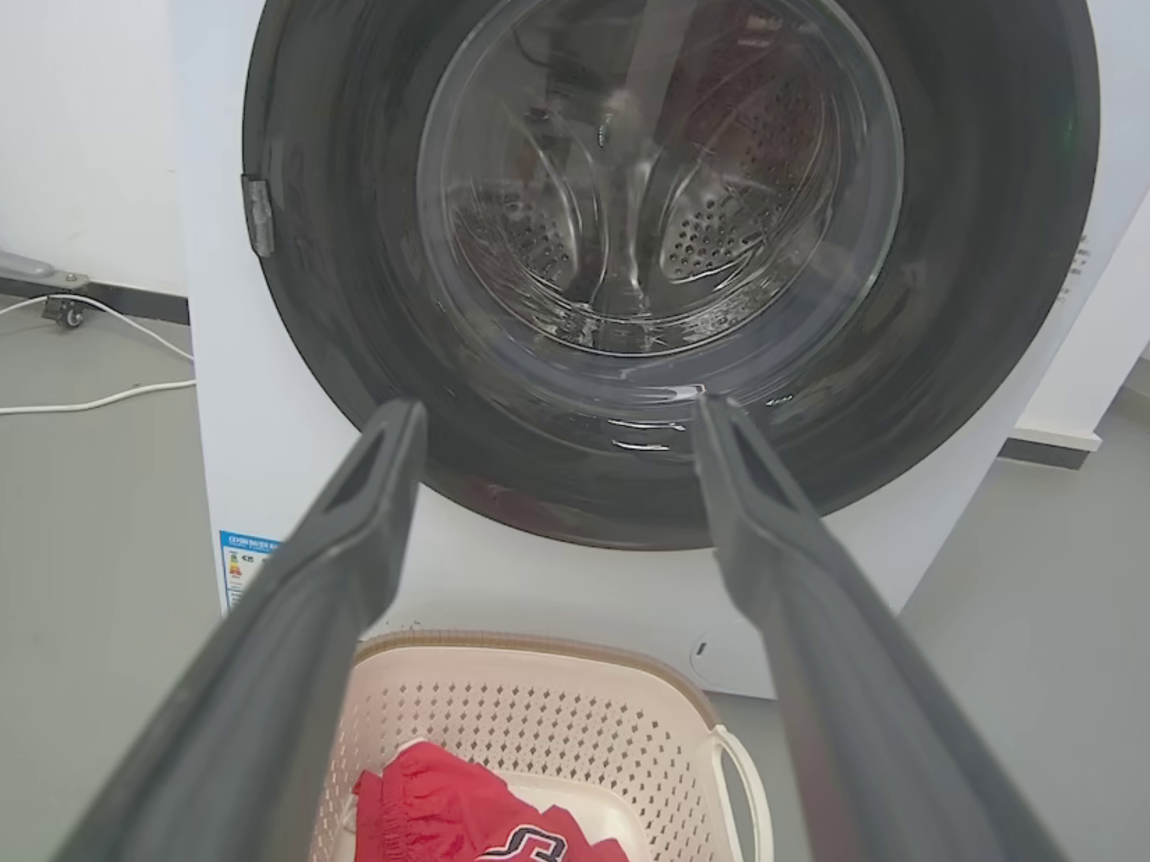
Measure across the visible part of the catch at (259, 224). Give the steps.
True size ~ 4.5 cm
Opposite edges: (255, 180), (263, 256)
Apparent size = sqrt((263 - 255)**2 + (256 - 180)**2) = 76 px
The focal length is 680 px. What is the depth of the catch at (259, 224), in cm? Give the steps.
Distance = focal length * true size / apparent size = 680 * 4.5 / 76 = 40.3 cm
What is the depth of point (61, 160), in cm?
101.9
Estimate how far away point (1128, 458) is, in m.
1.305
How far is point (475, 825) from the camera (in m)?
0.487
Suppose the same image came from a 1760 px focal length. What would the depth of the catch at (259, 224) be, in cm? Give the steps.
Distance = focal length * true size / apparent size = 1760 * 4.5 / 76 = 104.2 cm
